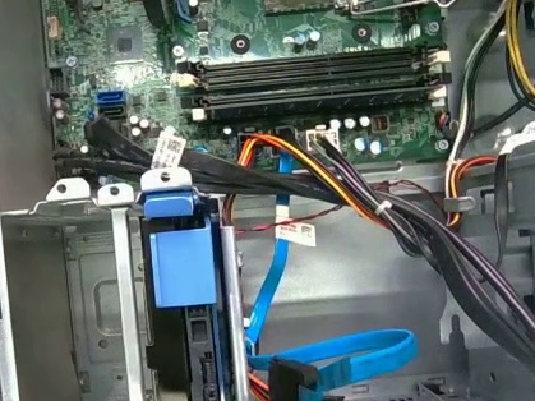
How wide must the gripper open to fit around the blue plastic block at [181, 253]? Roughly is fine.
0.02 metres
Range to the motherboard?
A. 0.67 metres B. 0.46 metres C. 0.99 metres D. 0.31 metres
D
